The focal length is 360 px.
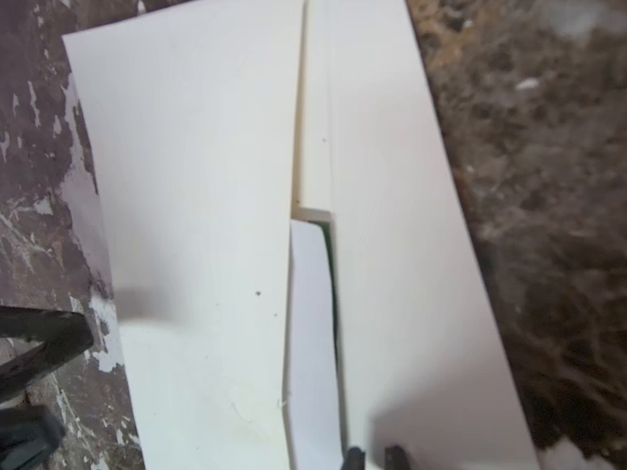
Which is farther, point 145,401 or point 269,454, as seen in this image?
point 145,401

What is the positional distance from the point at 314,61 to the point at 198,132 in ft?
0.158

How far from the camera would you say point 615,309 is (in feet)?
0.186

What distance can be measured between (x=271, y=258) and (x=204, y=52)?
0.059m

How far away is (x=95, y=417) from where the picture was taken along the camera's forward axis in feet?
0.781

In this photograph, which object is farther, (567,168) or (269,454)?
(269,454)

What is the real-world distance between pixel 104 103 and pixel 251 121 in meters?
0.082

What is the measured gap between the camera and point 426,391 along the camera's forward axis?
0.084 m

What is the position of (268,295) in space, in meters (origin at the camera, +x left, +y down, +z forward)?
(0.012, 0.017, 0.113)

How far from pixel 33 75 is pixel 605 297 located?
0.786ft

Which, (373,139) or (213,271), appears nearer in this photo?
(373,139)

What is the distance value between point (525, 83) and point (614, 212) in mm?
26

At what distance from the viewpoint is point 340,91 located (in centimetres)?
8.4

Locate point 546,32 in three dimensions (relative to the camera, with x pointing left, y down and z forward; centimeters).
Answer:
(-4.0, -3.2, 5.6)

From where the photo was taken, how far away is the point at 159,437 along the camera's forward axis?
0.605 ft

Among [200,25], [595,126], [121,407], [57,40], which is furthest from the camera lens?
[121,407]

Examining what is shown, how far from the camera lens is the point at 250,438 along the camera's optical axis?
0.444ft

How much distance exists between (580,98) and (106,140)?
0.163 metres

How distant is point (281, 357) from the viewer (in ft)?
0.377

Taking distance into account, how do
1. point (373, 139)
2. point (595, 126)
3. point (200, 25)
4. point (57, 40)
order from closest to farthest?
point (595, 126)
point (373, 139)
point (200, 25)
point (57, 40)

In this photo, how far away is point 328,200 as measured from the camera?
91mm

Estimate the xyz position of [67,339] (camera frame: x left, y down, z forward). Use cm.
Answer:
(9.4, 3.8, 16.1)

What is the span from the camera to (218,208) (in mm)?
120
